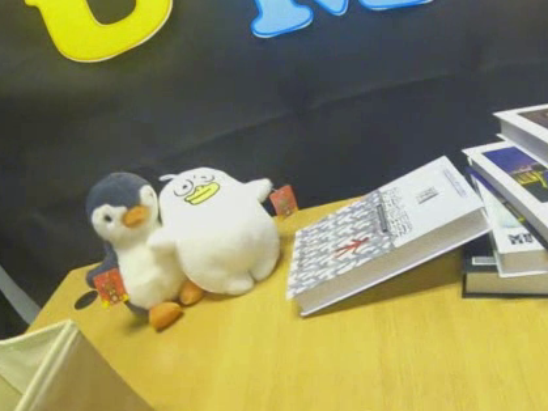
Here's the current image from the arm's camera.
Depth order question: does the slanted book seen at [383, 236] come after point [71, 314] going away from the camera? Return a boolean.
false
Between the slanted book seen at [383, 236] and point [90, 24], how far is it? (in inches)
30.2 in
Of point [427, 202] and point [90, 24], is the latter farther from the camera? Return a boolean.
true
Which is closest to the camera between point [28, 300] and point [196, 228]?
point [196, 228]
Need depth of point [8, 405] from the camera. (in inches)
14.9 in
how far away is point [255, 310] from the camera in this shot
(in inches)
21.2 in
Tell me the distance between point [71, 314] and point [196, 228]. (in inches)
15.1 in
